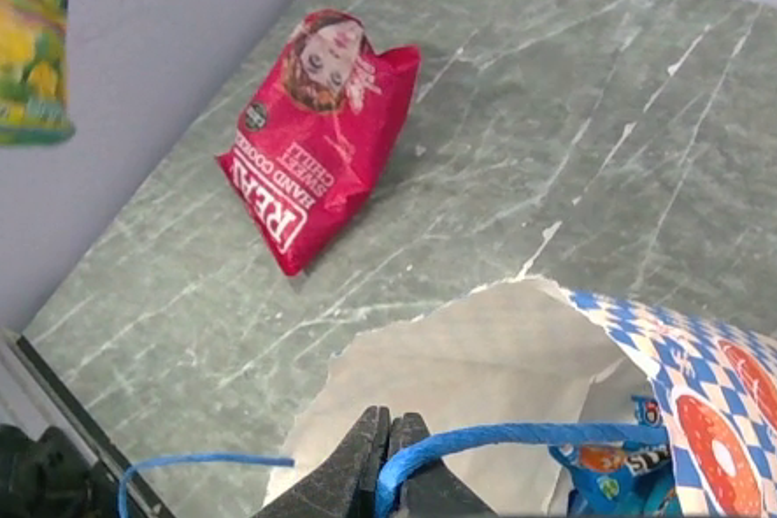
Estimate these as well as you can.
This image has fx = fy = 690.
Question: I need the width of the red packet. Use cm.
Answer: It's about 15.6 cm across.

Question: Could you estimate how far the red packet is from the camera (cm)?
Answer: Depth: 68.1 cm.

